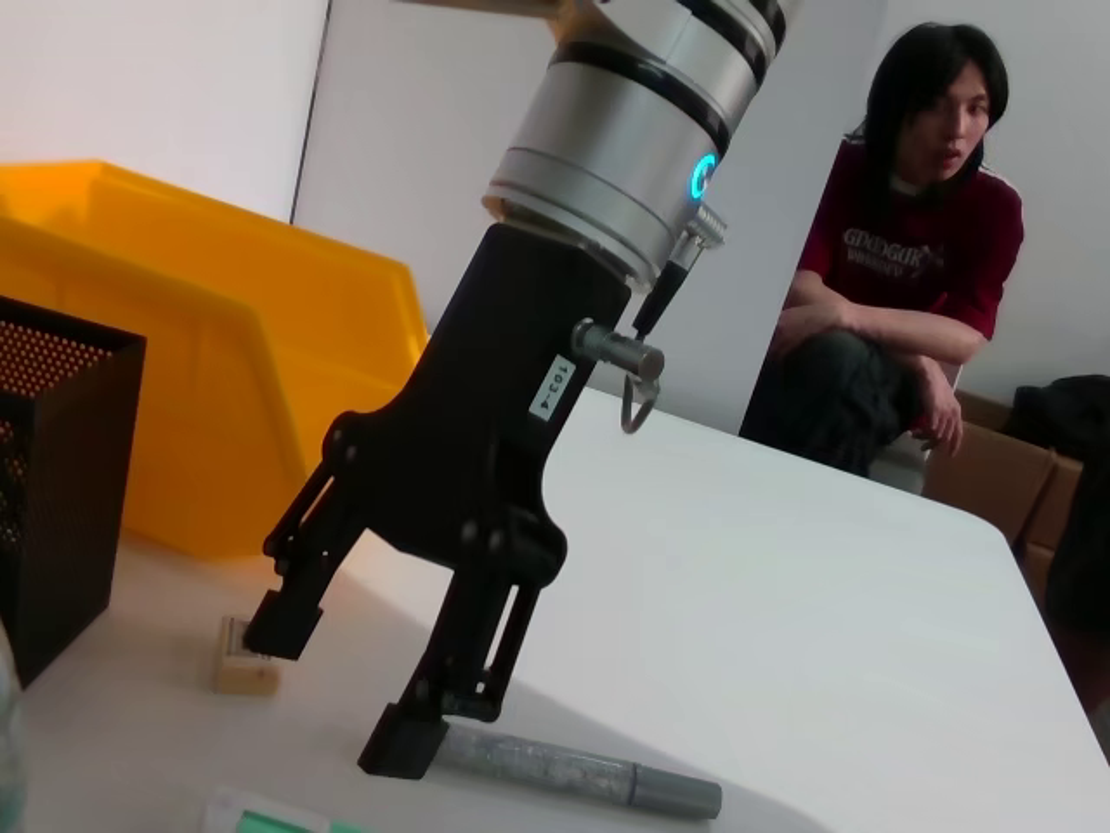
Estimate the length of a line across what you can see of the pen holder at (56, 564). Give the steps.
Physical span ~ 11.4 cm
Edge pixels: (72, 318), (72, 641)
Span in the image = 641 - 318 = 323 px
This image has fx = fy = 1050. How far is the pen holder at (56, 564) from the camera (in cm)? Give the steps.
Depth = focal length * physical span / span in the image = 1050 * 11.4 / 323 = 37.1 cm
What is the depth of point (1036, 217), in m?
2.748
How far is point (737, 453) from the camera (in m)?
0.770
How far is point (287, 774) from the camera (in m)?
0.346
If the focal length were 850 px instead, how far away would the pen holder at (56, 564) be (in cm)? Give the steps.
Depth = focal length * physical span / span in the image = 850 * 11.4 / 323 = 30.0 cm
